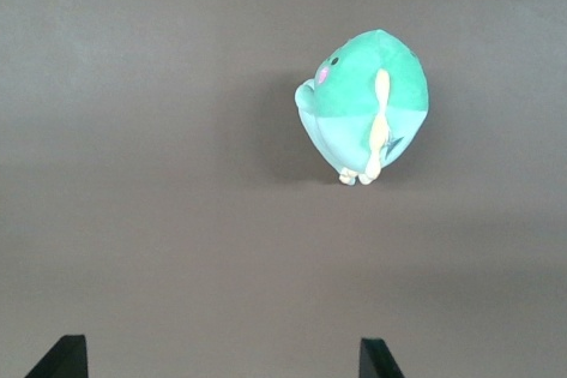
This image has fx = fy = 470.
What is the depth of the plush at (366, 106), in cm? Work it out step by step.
True span: about 10.9 cm
Opposite edges: (324, 61), (405, 147)
Span in pixels = sqrt((405 - 324)^2 + (147 - 61)^2) = 118 px
Distance = focal length * true span / span in pixels = 470 * 10.9 / 118 = 43.4 cm
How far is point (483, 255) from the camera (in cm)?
58.9
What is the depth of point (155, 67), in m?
0.577
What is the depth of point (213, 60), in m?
0.572
